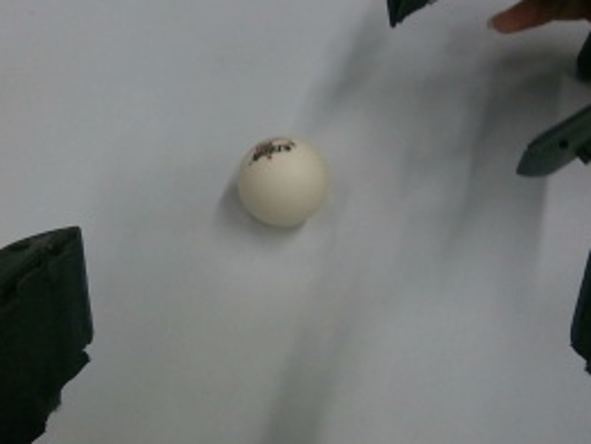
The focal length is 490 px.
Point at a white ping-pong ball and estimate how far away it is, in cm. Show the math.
Position in the image: (281, 182)
Endpoints: (236, 183), (327, 183)
Size in pixels = 327 - 236 = 91 px
Real size ~ 3.9 cm
Distance from the camera = focal length * real size / size in pixels = 490 * 3.9 / 91 = 21.0 cm
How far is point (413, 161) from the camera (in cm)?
25.3
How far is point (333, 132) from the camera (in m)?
0.260
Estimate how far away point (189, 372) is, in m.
0.204
